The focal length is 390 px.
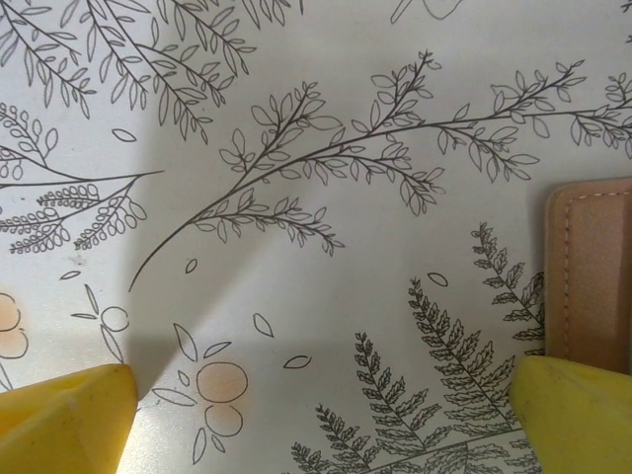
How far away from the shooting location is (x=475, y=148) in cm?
8.6

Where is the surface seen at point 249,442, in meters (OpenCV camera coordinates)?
(-0.018, 0.052, 0.097)

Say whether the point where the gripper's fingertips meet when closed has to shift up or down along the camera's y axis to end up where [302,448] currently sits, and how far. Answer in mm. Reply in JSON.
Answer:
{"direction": "down", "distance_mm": 19}

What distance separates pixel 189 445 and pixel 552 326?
9.4 centimetres

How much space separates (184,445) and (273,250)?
0.056 metres

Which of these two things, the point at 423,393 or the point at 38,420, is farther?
the point at 423,393

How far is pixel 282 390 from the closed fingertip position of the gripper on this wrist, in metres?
0.011

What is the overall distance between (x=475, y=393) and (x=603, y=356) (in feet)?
0.100

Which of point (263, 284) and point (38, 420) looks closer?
point (38, 420)

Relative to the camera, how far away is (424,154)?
0.087 m

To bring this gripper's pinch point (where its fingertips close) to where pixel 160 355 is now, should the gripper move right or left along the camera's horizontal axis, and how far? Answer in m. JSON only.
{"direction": "left", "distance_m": 0.041}

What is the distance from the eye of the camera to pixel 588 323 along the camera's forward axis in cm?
8.9

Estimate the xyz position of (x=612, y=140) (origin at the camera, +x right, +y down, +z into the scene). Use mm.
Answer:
(65, -22, 85)

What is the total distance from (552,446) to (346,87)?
89 mm

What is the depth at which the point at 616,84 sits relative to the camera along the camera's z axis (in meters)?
0.083

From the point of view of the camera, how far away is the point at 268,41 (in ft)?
0.279

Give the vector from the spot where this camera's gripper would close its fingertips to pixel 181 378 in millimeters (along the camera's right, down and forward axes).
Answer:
(-36, 1, 1)

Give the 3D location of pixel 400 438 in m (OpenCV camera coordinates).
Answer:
(0.020, 0.050, 0.095)

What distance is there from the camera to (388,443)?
95mm

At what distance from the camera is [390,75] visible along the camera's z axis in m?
0.085

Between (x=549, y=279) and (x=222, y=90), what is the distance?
0.086m

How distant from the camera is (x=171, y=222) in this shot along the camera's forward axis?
0.091 metres

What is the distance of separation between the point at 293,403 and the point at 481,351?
0.047m

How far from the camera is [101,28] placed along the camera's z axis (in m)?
0.086
